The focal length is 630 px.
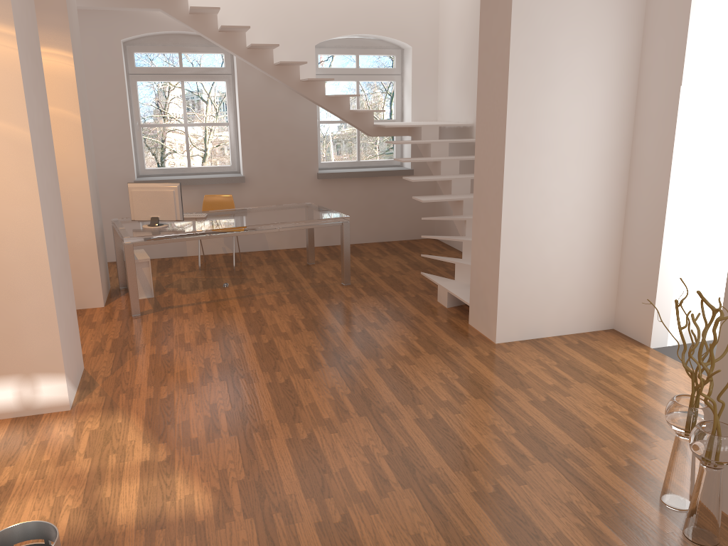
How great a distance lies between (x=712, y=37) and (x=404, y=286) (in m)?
3.54

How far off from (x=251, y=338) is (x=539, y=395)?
2.38 m

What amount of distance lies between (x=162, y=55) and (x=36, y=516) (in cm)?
786

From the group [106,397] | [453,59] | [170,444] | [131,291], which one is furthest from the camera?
[453,59]

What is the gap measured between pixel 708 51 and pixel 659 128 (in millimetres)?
593

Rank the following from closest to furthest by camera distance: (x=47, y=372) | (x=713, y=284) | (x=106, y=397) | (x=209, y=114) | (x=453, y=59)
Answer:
(x=47, y=372) → (x=106, y=397) → (x=713, y=284) → (x=453, y=59) → (x=209, y=114)

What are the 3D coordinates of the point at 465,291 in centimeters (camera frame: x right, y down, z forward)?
(95, 17, 589)

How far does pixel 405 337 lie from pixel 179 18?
433 cm

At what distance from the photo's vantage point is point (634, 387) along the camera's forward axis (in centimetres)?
431

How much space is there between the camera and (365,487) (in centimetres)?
322

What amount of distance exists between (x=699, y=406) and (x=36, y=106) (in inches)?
159

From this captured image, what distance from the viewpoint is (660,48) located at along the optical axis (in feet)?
15.2

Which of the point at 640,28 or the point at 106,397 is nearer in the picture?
the point at 106,397

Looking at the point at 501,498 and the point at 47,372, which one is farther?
the point at 47,372

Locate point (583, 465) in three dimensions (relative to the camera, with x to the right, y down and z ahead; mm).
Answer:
(1183, 1037, 3400)

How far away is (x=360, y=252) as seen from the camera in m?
8.27

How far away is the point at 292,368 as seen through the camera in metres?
4.67

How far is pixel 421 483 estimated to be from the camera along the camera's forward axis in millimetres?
3256

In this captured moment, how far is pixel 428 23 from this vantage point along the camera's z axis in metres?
8.28

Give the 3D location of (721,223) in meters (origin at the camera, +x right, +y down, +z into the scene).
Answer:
(2.77, -0.38, 4.89)

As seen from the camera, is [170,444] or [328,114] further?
[328,114]

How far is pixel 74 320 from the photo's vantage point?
4.48 meters

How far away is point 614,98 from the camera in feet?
15.9
